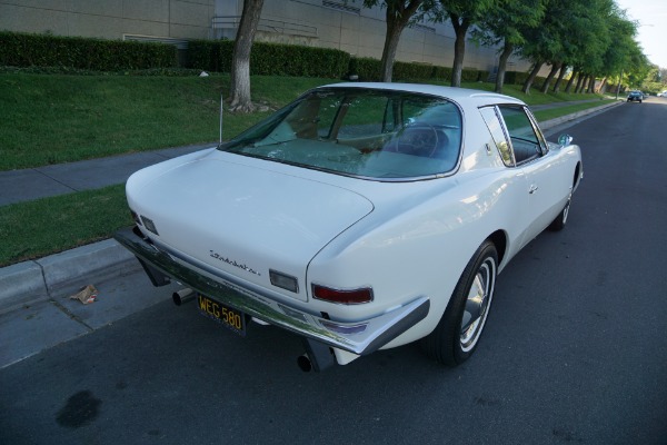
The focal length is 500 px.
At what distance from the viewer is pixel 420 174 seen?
110 inches

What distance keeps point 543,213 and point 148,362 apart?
10.4 feet

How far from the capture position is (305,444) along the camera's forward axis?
233 cm

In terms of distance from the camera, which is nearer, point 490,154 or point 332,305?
point 332,305

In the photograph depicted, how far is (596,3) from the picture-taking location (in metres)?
27.5

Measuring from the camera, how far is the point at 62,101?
346 inches

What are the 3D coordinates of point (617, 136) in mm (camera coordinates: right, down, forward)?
(9804, -2974, 17219)

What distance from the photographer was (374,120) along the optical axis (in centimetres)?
343

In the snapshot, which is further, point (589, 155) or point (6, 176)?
point (589, 155)

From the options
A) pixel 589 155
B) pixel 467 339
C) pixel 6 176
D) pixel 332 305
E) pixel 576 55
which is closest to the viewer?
pixel 332 305

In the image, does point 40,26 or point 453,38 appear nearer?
point 40,26

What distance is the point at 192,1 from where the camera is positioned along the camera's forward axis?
17.2m

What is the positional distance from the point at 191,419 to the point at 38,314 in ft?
5.13

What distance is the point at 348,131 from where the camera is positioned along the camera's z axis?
3.47m

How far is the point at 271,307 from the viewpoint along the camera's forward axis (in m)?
2.28

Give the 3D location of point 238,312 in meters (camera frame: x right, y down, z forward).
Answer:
(-0.46, 0.43, 2.41)

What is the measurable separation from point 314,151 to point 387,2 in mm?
12178

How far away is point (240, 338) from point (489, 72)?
42.3 meters

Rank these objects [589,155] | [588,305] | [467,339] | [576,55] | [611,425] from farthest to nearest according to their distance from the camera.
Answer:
[576,55], [589,155], [588,305], [467,339], [611,425]

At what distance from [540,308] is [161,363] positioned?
276 centimetres

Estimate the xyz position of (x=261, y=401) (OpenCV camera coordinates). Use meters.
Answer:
(-0.38, 0.94, 2.62)

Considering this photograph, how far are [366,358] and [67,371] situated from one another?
1.70 m

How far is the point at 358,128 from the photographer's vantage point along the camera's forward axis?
3.45 m
